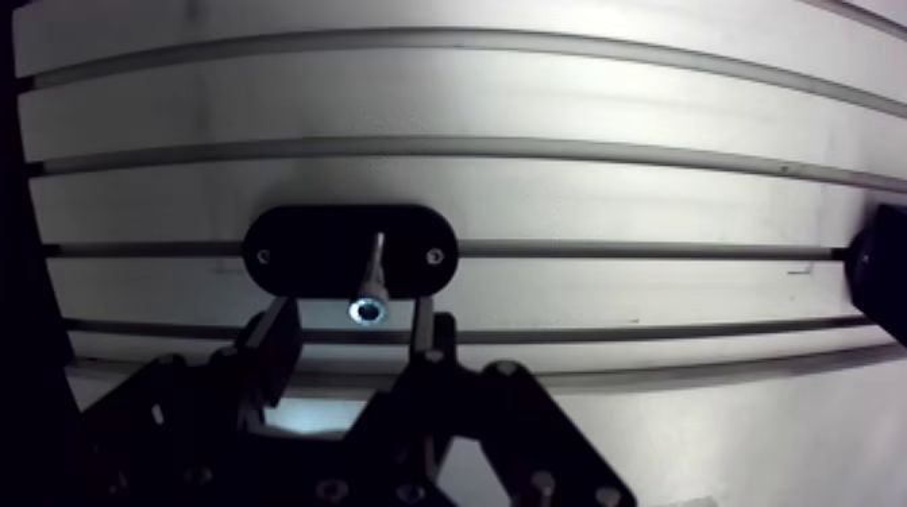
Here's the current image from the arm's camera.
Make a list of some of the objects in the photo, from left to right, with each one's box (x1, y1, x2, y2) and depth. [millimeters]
1. black oval base plate: [243, 205, 459, 299], 236 mm
2. metal peg: [348, 232, 389, 326], 204 mm

